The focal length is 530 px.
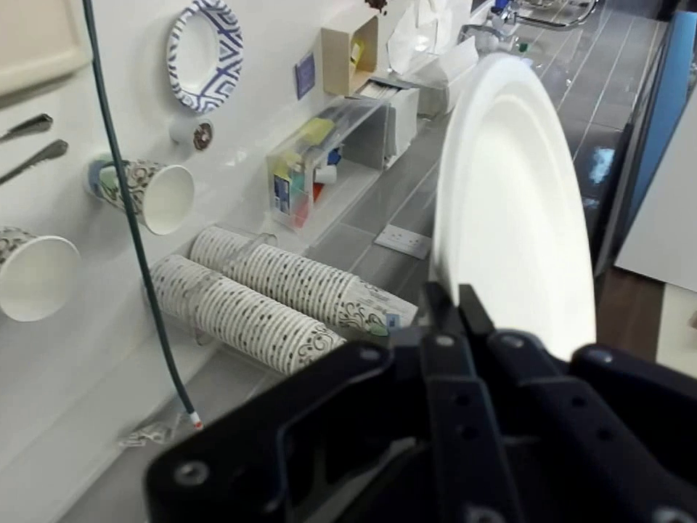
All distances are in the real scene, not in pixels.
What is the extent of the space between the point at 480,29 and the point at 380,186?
3.238 ft

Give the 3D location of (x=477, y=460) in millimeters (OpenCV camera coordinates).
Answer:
(19, 30, 80)

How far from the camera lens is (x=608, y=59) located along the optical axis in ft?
6.934

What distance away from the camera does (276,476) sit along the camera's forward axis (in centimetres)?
8.6

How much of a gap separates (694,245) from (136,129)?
26.14 inches

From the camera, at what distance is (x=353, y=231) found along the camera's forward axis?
1158 millimetres

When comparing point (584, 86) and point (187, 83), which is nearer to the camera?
point (187, 83)

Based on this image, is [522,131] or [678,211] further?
[678,211]

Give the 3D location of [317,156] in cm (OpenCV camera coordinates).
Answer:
(-6.1, -20.7, 105.3)

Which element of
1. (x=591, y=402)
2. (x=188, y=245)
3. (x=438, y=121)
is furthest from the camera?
(x=438, y=121)

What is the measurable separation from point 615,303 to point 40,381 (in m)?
0.709

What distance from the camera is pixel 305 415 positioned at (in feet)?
0.323

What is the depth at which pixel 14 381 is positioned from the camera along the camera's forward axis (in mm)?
666

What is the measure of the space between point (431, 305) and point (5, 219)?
1.914 ft

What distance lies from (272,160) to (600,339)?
0.695 metres

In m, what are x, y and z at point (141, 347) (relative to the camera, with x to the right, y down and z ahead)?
(-0.339, 0.141, 0.870)

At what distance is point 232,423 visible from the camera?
96mm

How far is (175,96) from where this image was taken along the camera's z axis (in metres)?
0.694

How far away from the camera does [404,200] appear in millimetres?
1244

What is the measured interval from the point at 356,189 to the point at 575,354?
115.7cm

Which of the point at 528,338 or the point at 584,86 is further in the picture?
the point at 584,86

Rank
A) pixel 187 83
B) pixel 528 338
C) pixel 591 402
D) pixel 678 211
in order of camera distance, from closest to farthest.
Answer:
pixel 591 402 → pixel 528 338 → pixel 678 211 → pixel 187 83

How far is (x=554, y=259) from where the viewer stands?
0.859 feet
